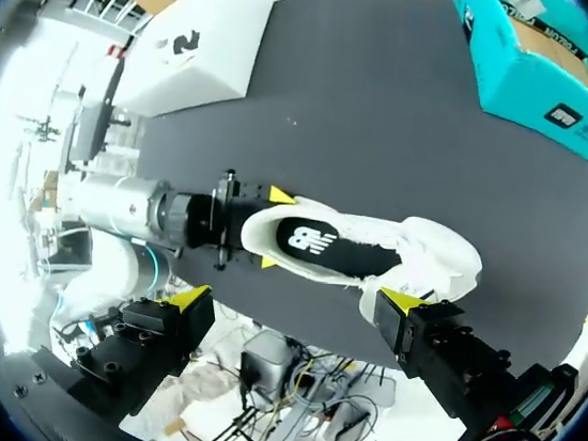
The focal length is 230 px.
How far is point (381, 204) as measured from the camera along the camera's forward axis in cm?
28.8

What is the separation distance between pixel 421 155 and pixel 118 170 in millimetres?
3194

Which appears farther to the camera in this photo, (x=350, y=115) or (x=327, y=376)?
(x=327, y=376)

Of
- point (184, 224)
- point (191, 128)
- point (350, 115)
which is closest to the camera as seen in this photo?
point (184, 224)

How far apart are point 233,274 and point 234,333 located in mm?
1232

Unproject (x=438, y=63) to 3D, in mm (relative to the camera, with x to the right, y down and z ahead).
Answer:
(227, -242, 235)

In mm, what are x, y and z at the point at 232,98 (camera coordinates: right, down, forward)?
(-122, -239, 390)

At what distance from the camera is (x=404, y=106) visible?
266mm

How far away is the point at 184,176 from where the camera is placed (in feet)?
1.470

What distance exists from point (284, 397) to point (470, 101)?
129.3 centimetres

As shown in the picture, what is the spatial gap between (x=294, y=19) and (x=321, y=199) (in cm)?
38.7

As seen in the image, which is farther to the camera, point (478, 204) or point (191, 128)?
point (191, 128)

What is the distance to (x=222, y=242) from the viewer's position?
30.7cm

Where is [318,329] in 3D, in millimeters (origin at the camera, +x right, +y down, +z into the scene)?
(38, 174, 330)

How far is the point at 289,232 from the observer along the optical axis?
30.5 centimetres

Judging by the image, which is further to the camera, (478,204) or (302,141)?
(302,141)

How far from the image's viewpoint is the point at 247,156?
0.374m

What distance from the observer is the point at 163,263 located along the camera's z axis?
15.65 inches

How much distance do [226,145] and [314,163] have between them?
182 mm

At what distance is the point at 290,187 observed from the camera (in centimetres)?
34.2

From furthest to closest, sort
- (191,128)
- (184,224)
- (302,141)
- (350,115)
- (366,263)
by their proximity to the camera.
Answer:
(191,128) > (302,141) > (350,115) > (366,263) > (184,224)

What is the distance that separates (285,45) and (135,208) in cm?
39.2

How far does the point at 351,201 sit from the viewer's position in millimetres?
305
